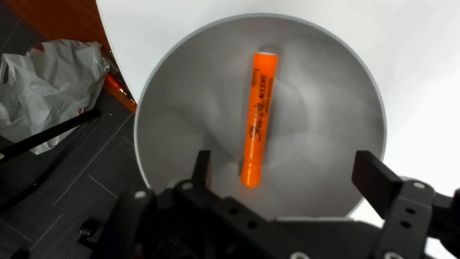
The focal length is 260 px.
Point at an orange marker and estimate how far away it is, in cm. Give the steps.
Location: (260, 118)
Edges: (251, 187), (266, 53)
Span in the image = √((266 − 251)² + (187 − 53)²) = 135 px
Real span ≈ 11.7 cm
Distance from the camera = focal length × real span / span in the image = 260 × 11.7 / 135 = 22.5 cm
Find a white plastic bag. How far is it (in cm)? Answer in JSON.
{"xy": [54, 86], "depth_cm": 75.5}
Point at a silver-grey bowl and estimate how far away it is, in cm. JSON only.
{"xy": [323, 107], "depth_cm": 22.2}
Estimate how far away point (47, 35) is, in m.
0.94
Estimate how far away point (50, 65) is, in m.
0.76
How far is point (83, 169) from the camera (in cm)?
110.0
